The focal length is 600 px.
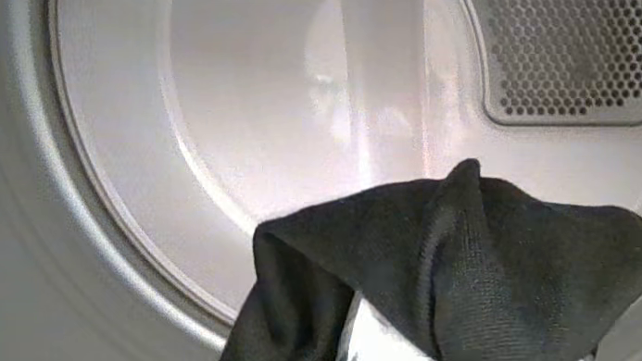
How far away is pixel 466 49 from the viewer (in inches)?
18.82

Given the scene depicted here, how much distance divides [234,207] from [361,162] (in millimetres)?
116

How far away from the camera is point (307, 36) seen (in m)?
0.506

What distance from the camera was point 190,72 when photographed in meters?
0.522

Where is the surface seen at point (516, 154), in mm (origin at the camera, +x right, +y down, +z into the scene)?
(158, -22, 480)

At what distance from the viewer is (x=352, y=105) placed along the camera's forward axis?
1.669 feet

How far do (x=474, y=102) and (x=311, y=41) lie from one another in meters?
0.141

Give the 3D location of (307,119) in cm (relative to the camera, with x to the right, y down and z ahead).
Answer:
(-1.0, -5.0, 51.7)

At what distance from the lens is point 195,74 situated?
1.714ft

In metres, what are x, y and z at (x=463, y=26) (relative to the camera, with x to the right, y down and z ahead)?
(0.112, -0.120, 0.474)

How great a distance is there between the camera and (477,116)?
1.603 ft

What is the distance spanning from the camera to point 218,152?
0.532m

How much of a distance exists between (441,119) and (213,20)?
200mm

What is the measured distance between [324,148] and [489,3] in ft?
0.573

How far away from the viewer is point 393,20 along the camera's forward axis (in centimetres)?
48.9

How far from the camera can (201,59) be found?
520 millimetres
